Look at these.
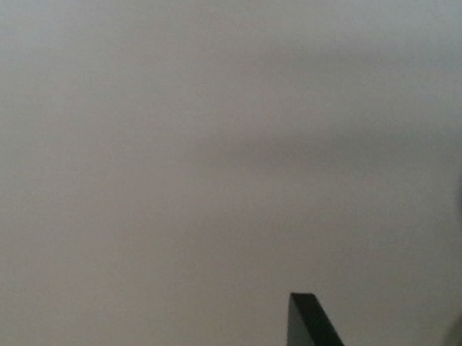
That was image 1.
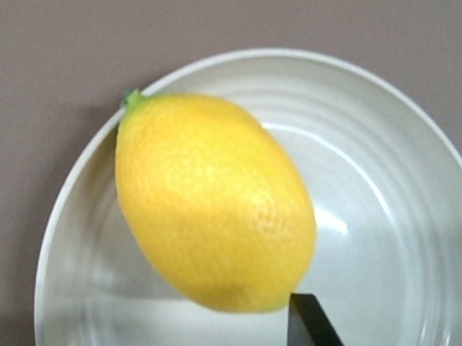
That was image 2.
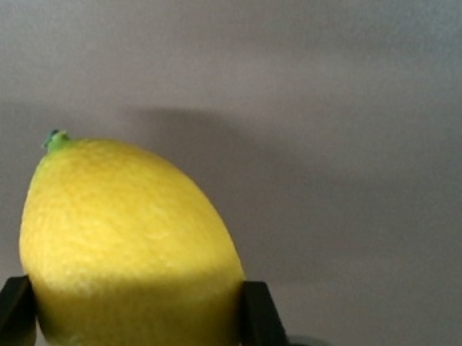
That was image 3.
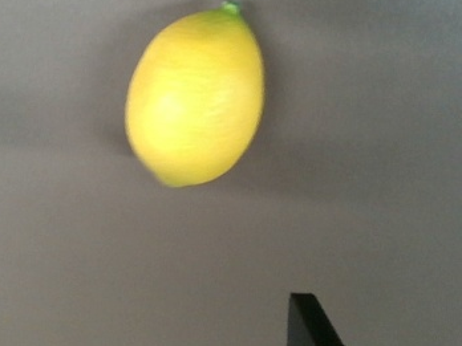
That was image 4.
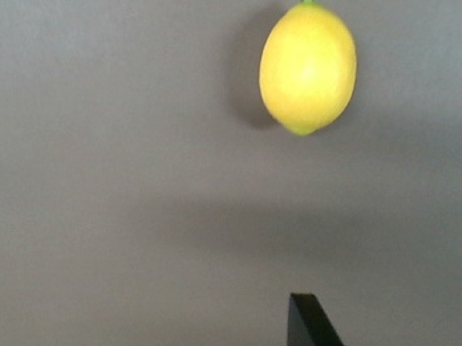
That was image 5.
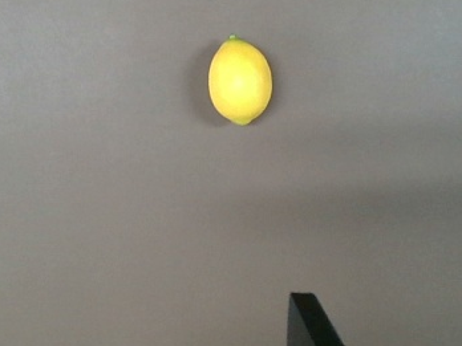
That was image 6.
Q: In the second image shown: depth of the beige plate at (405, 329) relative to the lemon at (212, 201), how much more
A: 8.1 centimetres.
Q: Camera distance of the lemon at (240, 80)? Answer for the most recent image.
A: 51.9 centimetres.
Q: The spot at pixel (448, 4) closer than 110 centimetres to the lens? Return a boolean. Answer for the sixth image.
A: True
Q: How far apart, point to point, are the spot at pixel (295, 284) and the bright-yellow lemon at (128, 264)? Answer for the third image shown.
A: 12.7 centimetres.
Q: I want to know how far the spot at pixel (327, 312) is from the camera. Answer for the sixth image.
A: 60.8 centimetres.
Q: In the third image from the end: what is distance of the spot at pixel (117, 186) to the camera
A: 28.6 centimetres.
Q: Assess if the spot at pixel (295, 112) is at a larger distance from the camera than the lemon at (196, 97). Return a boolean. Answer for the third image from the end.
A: True
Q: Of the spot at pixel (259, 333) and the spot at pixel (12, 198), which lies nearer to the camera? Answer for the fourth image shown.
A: The spot at pixel (12, 198).
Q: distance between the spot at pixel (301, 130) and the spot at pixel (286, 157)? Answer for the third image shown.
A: 1.3 centimetres.
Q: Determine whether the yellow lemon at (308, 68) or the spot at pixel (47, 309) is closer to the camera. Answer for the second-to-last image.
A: The yellow lemon at (308, 68).
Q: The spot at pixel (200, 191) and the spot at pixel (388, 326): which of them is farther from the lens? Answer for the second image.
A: The spot at pixel (388, 326).
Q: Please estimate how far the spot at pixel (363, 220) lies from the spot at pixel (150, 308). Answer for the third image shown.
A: 13.0 centimetres.
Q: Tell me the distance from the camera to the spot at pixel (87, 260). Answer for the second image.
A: 19.1 centimetres.
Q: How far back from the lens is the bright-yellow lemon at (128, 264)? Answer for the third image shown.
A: 12.6 centimetres.
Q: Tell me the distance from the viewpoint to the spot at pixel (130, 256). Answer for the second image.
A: 19.8 centimetres.
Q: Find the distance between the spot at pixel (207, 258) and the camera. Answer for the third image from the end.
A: 30.9 centimetres.
